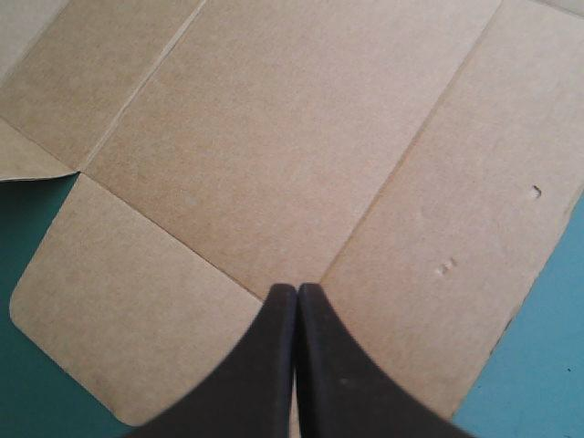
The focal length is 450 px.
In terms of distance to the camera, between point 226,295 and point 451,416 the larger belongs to point 226,295.
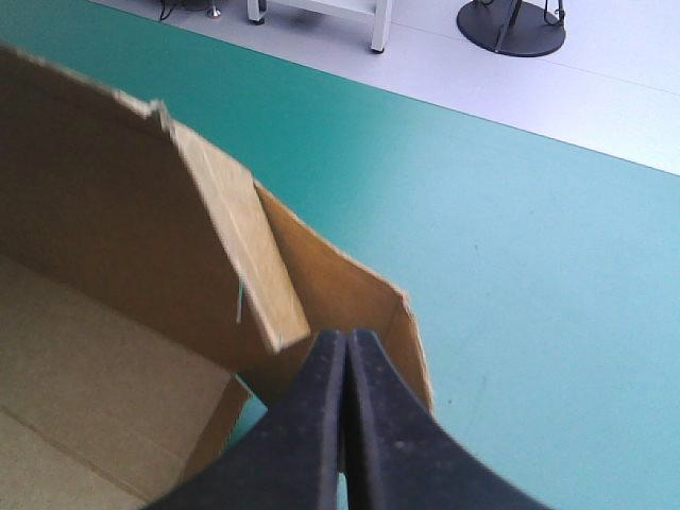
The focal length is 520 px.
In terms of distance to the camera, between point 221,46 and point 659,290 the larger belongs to point 221,46.
